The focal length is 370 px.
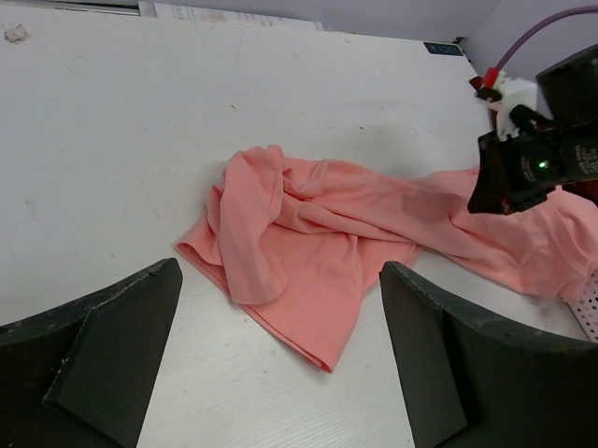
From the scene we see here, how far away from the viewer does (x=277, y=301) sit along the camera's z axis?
15.63 inches

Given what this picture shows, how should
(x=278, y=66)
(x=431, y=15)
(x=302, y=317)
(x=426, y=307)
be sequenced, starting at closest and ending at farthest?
(x=426, y=307) → (x=302, y=317) → (x=278, y=66) → (x=431, y=15)

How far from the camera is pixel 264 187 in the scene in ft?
1.29

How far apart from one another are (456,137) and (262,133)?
37.7 centimetres

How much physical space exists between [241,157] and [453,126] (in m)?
0.47

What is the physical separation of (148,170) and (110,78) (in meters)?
0.14

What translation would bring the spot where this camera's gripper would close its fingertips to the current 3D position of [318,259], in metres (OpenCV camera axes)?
(0.036, 0.021, 0.284)

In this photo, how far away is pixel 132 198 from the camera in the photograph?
39.9 centimetres

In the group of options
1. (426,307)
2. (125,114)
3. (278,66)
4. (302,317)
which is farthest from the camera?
(278,66)

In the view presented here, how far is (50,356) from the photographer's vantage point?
0.238ft

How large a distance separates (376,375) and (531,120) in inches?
13.15

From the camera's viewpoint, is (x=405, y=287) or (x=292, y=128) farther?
(x=292, y=128)

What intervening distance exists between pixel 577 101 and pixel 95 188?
0.48 m

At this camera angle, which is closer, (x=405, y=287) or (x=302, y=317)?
(x=405, y=287)

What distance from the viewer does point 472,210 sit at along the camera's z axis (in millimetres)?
495

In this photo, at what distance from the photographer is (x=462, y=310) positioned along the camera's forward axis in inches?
3.59

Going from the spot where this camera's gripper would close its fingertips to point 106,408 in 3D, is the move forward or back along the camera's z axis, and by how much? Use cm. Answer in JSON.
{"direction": "back", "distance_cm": 5.6}

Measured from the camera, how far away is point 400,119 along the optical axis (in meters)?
0.63

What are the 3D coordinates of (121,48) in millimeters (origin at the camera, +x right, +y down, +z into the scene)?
(-226, -238, 481)

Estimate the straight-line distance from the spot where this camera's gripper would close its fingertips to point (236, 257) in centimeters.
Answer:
22.9

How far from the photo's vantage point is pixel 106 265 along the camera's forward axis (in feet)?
1.18

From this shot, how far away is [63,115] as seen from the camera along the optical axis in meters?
0.41

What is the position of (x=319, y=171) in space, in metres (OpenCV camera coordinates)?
(0.034, -0.070, 0.460)

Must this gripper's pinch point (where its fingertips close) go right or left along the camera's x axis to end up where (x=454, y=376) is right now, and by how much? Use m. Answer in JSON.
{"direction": "right", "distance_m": 0.042}

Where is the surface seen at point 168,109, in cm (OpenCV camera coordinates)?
(-15.7, -15.0, 46.6)

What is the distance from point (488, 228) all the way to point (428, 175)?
123 millimetres
